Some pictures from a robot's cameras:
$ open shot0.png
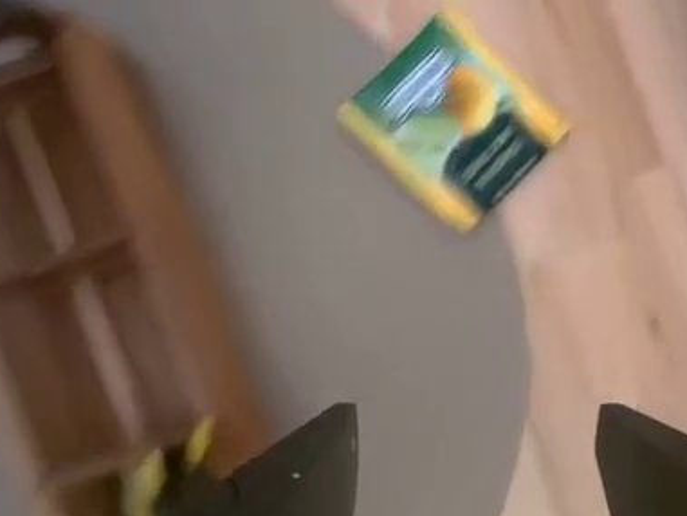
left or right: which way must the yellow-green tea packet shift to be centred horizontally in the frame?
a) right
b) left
b) left
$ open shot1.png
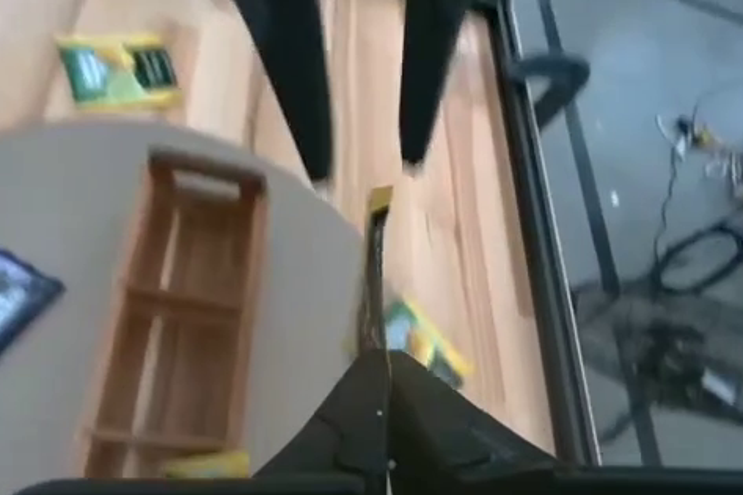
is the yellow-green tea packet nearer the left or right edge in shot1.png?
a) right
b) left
b) left
